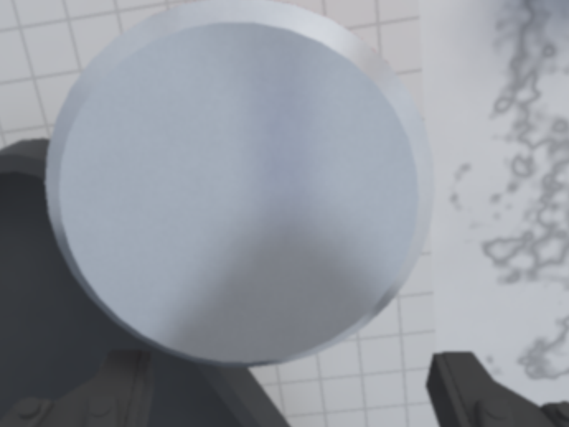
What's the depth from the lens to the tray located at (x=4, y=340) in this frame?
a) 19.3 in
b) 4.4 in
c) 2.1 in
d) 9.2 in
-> d) 9.2 in
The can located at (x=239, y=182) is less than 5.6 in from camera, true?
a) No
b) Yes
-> b) Yes
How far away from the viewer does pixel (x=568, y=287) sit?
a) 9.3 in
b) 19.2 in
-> a) 9.3 in
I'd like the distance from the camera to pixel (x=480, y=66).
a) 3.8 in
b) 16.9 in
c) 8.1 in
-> c) 8.1 in
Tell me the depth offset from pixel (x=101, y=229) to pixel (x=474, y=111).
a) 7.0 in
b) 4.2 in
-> b) 4.2 in
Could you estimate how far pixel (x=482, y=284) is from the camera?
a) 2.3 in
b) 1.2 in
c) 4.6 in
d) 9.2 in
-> d) 9.2 in
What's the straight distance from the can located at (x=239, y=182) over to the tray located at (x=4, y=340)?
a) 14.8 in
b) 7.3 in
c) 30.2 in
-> b) 7.3 in
